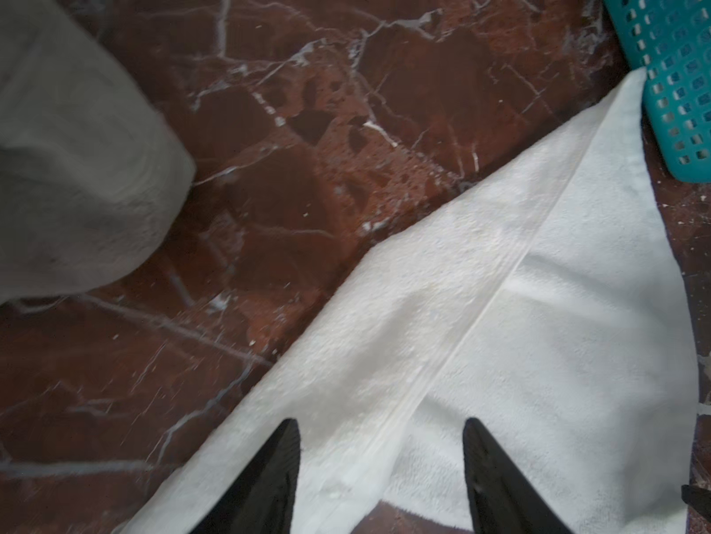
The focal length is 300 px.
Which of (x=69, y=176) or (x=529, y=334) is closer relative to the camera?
(x=69, y=176)

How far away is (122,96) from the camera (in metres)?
0.15

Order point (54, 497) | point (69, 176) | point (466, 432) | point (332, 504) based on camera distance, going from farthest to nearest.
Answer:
point (54, 497)
point (332, 504)
point (69, 176)
point (466, 432)

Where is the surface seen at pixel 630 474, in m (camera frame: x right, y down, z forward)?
(0.212, 0.149, 0.212)

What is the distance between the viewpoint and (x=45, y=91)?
4.63 inches

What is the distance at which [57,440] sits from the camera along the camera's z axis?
203mm

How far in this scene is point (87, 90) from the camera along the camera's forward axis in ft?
0.44

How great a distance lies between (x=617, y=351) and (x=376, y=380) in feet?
0.64

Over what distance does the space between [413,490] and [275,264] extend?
0.17 m

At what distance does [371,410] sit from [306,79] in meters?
0.21

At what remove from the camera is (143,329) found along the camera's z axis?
20.6 centimetres

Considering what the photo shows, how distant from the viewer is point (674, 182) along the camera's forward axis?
0.22m

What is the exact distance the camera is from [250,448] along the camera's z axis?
17.8 cm

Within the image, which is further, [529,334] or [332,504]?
[529,334]

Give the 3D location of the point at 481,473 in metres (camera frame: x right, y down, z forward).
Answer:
(0.033, 0.050, 0.075)

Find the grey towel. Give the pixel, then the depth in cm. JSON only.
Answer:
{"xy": [48, 162], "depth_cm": 12.3}

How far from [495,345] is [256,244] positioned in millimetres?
182

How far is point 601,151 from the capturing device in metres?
0.22
